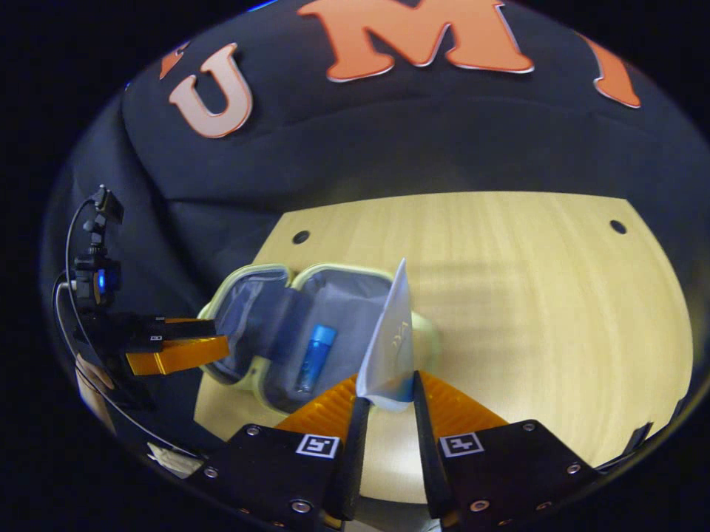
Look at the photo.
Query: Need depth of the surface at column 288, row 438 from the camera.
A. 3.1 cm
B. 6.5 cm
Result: B. 6.5 cm
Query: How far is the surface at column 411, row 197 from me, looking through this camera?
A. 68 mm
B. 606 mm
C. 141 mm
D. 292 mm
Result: B. 606 mm
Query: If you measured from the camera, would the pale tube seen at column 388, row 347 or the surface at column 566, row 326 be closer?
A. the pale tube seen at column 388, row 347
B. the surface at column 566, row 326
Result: A. the pale tube seen at column 388, row 347
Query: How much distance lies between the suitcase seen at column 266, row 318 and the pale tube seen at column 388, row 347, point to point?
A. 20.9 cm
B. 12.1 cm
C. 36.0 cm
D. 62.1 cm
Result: C. 36.0 cm
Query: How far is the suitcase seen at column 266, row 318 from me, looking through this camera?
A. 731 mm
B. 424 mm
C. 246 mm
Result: B. 424 mm
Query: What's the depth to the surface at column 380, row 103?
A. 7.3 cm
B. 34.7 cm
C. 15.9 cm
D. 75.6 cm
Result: B. 34.7 cm
